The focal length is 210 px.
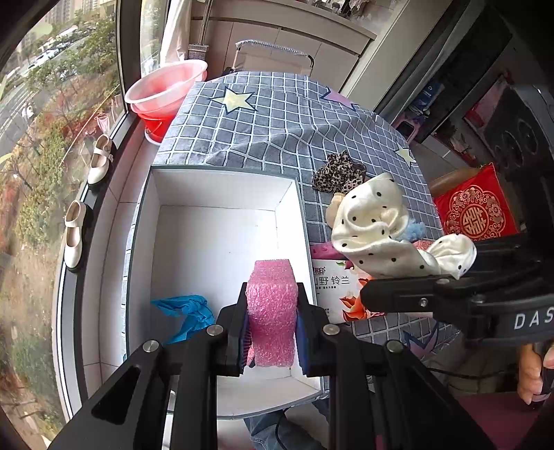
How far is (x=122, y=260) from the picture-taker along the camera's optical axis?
2.423 ft

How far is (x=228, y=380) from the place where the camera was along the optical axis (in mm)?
241

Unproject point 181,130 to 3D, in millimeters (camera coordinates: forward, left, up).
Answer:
(390, 196, 230)

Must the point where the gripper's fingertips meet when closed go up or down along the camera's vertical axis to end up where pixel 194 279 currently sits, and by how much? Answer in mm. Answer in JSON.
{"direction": "down", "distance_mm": 27}

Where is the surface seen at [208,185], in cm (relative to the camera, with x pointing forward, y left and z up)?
(29.3, 9.1, 7.3)

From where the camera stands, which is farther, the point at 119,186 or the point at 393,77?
the point at 393,77

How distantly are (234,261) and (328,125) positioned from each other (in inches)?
16.59

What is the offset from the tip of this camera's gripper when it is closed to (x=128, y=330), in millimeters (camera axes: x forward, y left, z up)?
(27, 139, -56)

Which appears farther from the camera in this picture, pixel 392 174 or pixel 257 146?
pixel 392 174

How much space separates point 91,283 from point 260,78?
0.960 meters

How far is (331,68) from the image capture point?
1.108m

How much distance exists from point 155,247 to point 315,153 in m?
0.401

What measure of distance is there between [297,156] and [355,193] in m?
0.391

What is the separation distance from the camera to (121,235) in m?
0.774

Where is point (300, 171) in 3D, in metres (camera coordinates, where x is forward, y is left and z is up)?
(0.434, -0.061, 0.137)

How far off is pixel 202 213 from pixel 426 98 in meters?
1.782

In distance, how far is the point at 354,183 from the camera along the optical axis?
0.379 m

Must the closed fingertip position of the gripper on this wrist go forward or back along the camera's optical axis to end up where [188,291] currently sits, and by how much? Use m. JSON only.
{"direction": "forward", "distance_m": 0.150}

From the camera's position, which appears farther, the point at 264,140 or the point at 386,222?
the point at 264,140

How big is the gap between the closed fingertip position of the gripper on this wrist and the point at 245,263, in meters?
0.196

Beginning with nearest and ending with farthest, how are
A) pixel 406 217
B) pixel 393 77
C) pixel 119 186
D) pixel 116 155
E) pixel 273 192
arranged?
pixel 406 217 < pixel 273 192 < pixel 116 155 < pixel 119 186 < pixel 393 77

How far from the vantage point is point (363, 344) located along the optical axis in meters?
0.072

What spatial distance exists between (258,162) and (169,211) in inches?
7.90

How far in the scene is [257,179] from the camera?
291 millimetres

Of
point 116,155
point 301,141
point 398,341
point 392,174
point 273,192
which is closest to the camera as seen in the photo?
point 398,341

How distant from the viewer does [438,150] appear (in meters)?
1.963

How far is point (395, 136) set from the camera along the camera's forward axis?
64.6 cm
